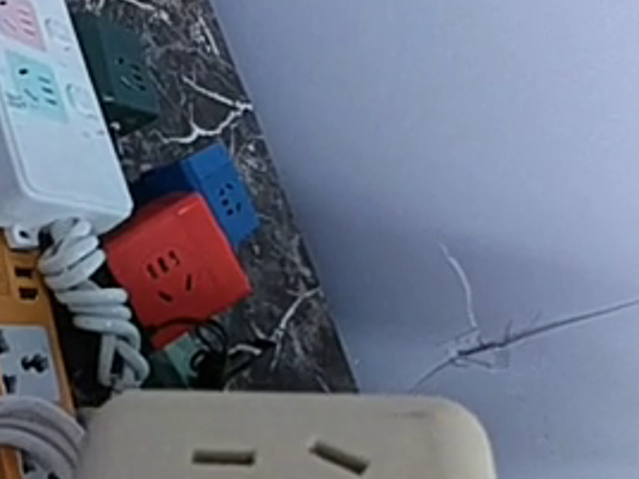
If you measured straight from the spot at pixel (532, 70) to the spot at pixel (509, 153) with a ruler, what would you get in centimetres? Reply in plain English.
As the crow flies, the spot at pixel (532, 70) to the spot at pixel (509, 153) is 8.1 centimeters.
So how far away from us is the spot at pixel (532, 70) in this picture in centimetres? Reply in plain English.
The camera is separated from the spot at pixel (532, 70) by 72.7 centimeters.
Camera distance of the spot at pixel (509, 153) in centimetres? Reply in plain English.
The camera's distance to the spot at pixel (509, 153) comes out to 74.2 centimeters.
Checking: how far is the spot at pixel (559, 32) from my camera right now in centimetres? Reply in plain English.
From the viewpoint of this photo, the spot at pixel (559, 32) is 71.4 centimeters away.
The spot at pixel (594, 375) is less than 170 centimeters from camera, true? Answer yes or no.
Yes
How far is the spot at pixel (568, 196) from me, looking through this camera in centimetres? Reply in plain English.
The spot at pixel (568, 196) appears at a camera distance of 72.9 centimeters.
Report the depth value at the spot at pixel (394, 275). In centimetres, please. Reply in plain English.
From the lens, the spot at pixel (394, 275) is about 79.0 centimeters away.
